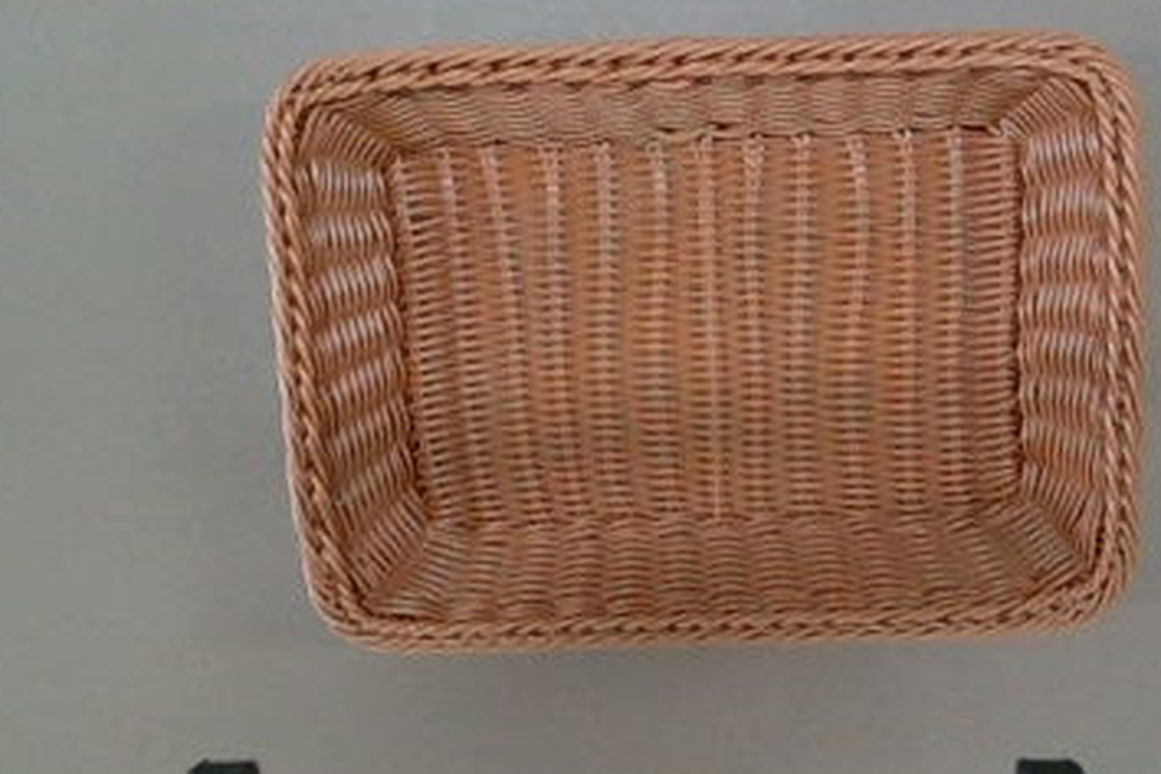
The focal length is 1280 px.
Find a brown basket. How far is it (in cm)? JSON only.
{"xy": [687, 342], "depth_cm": 56.5}
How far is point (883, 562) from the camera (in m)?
0.547
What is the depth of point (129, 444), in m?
0.577
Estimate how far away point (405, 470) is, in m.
0.561
